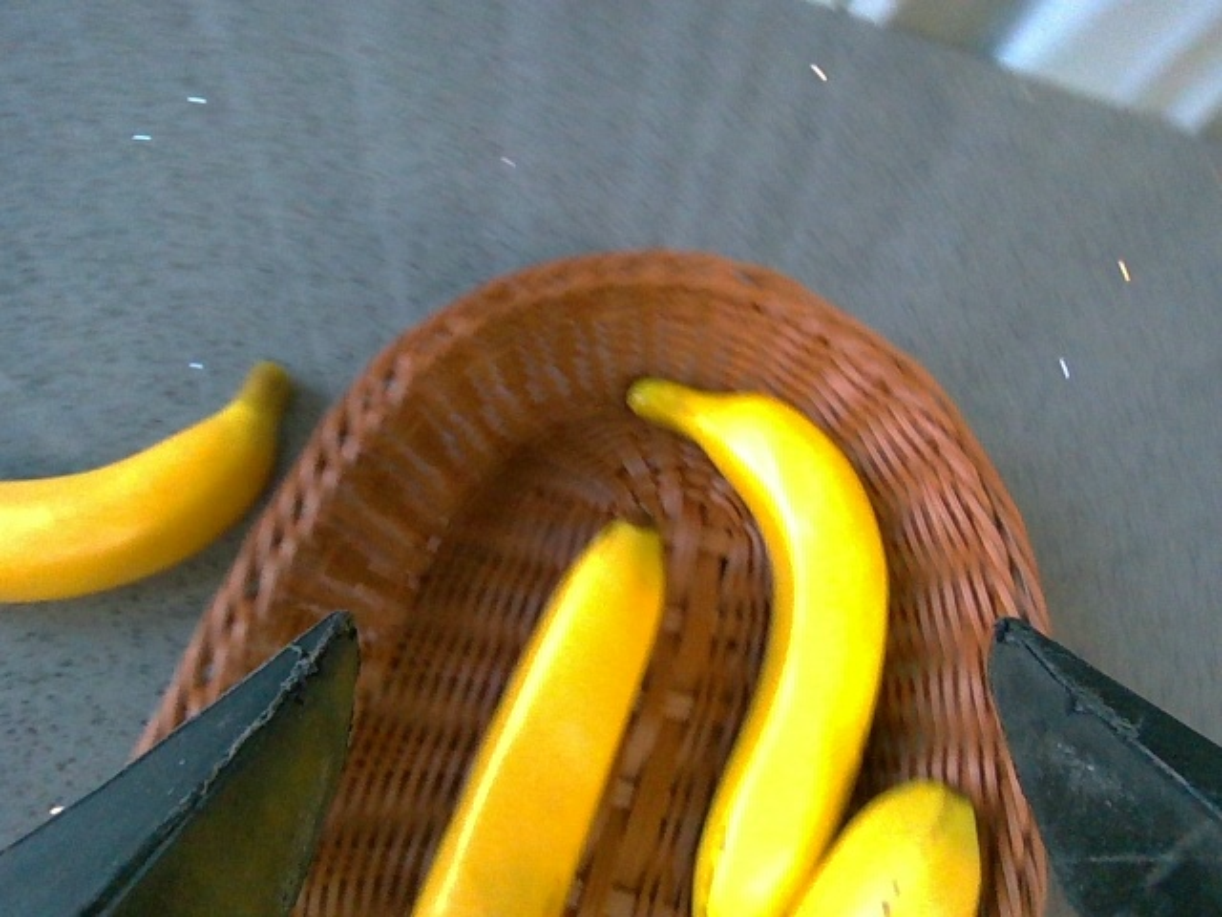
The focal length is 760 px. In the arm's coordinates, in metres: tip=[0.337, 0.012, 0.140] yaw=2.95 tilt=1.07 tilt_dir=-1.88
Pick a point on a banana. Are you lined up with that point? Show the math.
Banana: pixel (96, 530)
Spot straight below the gripper: (528, 785)
Error right in the image ~ -0.142 m
Error up in the image ~ 0.072 m
Image right, in the arm's axes = (cos(yaw), sin(yaw)) = (cos(2.95), sin(2.95)) = (-0.982, 0.190)
Image up, in the arm's axes = (-sin(yaw), cos(yaw)) = (-0.190, -0.982)
Move = error right * image right + error up * image up = -0.142 * (-0.982, 0.190) + 0.072 * (-0.190, -0.982) = (0.126, -0.098) m
Target = tip + move = (0.337, 0.012) + (0.126, -0.098) = (0.463, -0.086) m
Length of the move = sqrt(0.126**2 + (-0.098)**2) = 0.160 m
Lined up (within 0.02 m)? 0.160 >= 0.02, so no
